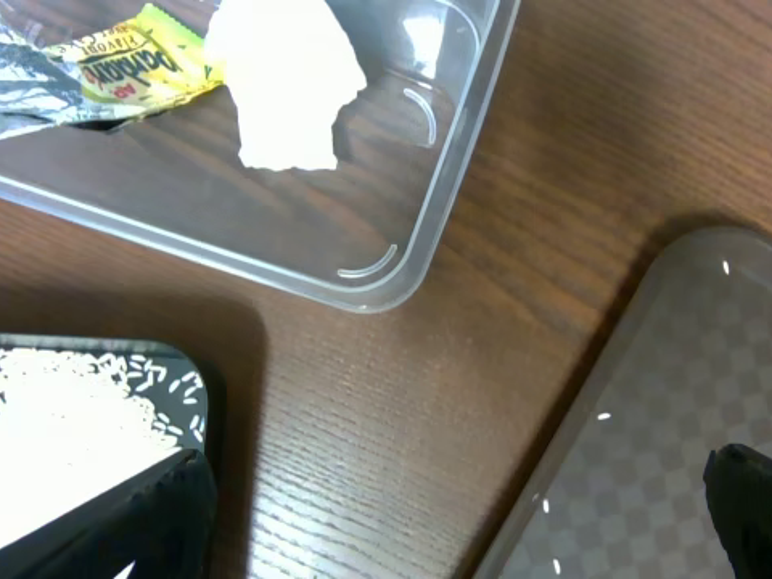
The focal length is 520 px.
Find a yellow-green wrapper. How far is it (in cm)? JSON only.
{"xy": [129, 50], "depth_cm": 22.6}
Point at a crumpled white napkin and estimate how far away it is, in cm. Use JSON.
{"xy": [285, 81], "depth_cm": 23.0}
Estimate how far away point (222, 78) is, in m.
0.236
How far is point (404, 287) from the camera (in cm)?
25.7
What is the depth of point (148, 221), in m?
0.248
